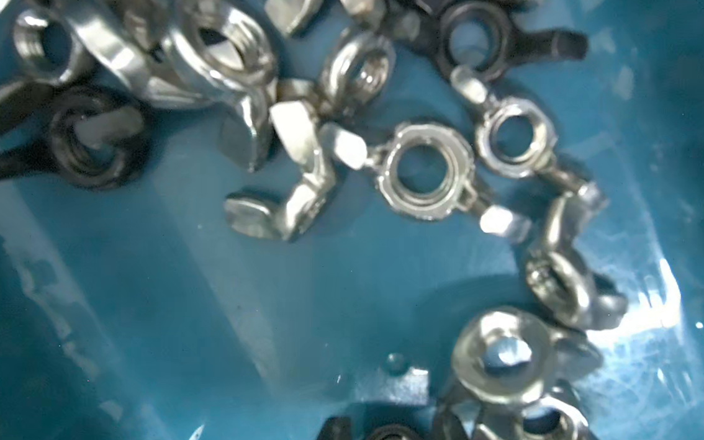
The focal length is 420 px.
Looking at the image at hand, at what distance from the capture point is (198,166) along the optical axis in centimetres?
9.9

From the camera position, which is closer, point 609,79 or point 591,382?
point 609,79

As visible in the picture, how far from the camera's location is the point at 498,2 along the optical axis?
7.4 centimetres

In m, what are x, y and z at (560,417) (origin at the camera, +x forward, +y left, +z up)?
(0.099, -0.052, -0.045)

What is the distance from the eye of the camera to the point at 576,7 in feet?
0.249

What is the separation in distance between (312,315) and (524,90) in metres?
0.068

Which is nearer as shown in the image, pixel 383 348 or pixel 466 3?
pixel 466 3

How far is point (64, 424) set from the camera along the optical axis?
10.8 centimetres

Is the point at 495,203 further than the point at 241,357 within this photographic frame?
No

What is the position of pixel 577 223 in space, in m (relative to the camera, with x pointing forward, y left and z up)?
(0.087, -0.049, -0.001)

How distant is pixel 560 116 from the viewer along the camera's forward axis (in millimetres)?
82

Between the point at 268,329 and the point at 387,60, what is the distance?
0.220 feet

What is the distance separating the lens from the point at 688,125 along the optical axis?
0.071 meters

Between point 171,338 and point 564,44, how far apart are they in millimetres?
108

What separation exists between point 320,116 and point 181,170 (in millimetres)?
39

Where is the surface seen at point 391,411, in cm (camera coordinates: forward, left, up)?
(10.8, -1.1, -4.6)

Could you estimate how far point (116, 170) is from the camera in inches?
3.66

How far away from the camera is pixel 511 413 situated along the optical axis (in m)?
0.095

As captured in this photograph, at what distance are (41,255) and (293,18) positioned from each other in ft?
0.270

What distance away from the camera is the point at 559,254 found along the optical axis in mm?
86
